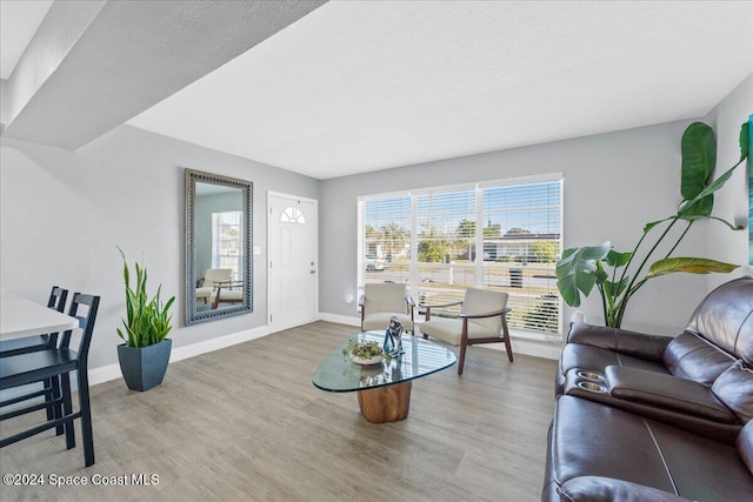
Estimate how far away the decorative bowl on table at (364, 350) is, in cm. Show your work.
Edge pixels: (342, 349), (386, 357)
Real size: about 33.2 cm
Apparent size = sqrt((386 - 342)^2 + (357 - 349)^2) = 45 px
Focal length: about 300 px
Distance = focal length * real size / apparent size = 300 * 33.2 / 45 = 221.3 cm
